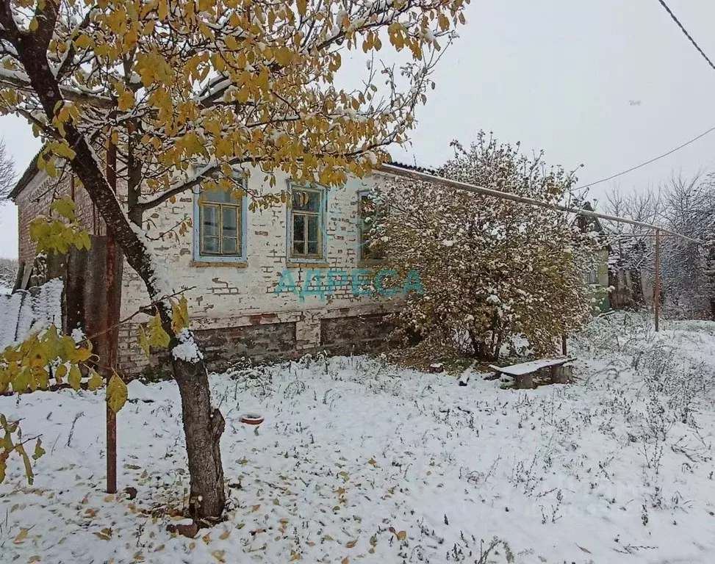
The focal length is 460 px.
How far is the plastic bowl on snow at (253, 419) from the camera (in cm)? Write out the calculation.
Edge pixels: (240, 417), (263, 421)
True span ≈ 27.1 cm
Apparent span = sqrt((263 - 240)^2 + (421 - 417)^2) = 23 px
Depth = focal length * true span / apparent span = 460 * 27.1 / 23 = 542.0 cm
